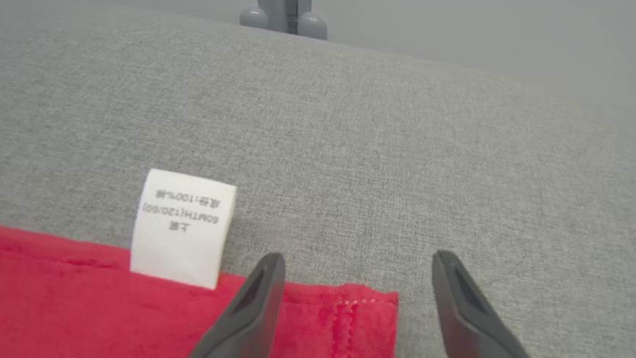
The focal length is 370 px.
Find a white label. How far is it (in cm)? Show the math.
Pixel: (183, 227)
Edges: (169, 280), (193, 176)
Apparent span = sqrt((193 - 169)**2 + (280 - 176)**2) = 107 px
True span ~ 3.1 cm
Depth = focal length * true span / apparent span = 370 * 3.1 / 107 = 10.7 cm
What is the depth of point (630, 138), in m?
0.213
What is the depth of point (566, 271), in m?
0.141
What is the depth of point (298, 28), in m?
0.498
